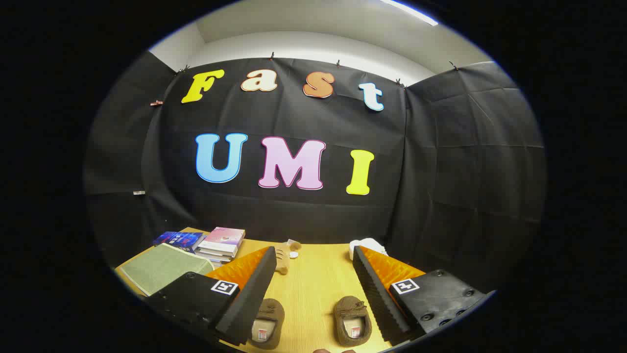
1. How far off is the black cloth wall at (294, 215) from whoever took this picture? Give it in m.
Around 0.874 meters.
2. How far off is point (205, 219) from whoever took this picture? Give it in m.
Around 0.794 meters.
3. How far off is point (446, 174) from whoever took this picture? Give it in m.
Around 0.727 meters.
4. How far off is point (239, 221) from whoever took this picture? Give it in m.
Around 0.822 meters.
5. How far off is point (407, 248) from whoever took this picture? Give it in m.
Around 0.883 meters.
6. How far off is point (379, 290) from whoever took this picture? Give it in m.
Around 0.067 meters.
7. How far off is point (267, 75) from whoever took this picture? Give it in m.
Around 0.771 meters.
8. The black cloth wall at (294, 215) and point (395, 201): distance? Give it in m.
Around 0.711 meters.
